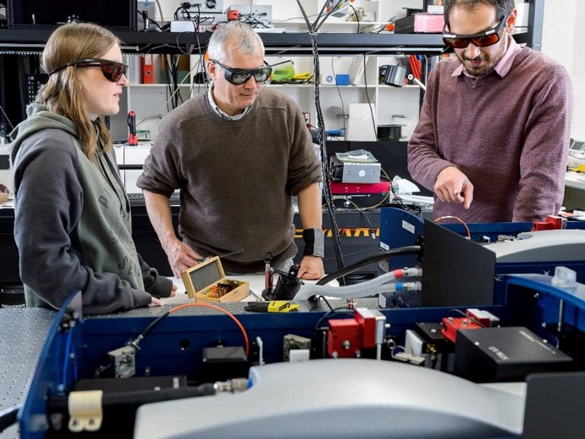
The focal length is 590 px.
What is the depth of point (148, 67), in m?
5.129
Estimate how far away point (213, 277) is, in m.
1.627
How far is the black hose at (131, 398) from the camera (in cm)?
65.8
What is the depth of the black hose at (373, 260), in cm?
143.1
